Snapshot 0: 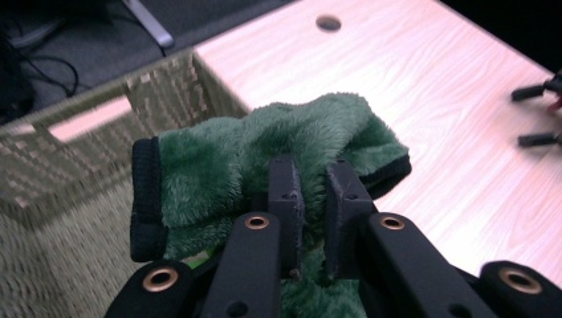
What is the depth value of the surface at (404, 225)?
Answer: 2.8 in
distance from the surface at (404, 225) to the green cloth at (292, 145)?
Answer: 2.3 in
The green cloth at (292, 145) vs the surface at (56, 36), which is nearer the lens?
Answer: the green cloth at (292, 145)
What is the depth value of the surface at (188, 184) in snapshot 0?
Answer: 4.3 in
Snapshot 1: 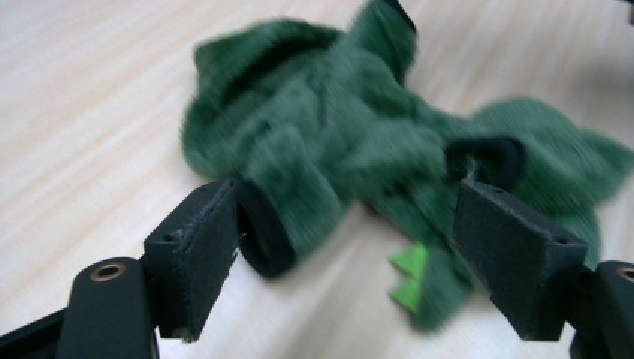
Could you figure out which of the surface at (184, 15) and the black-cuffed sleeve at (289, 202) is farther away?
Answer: the surface at (184, 15)
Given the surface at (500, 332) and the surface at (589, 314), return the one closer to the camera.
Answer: the surface at (589, 314)
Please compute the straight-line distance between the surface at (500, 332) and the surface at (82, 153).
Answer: 10.2 in
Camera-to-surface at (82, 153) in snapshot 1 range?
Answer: 8.2 in
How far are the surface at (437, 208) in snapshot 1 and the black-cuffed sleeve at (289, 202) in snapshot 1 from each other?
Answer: 2.9 in
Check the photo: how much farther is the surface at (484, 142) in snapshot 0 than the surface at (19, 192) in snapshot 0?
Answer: 4.8 in
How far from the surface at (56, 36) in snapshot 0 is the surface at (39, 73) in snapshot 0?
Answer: 9.3 in
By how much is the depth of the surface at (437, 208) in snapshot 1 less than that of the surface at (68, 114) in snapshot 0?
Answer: 5.1 in
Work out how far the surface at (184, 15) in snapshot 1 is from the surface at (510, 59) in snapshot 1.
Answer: 11.2 in
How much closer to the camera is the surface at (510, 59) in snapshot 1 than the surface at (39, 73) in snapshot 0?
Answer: 38.6 in
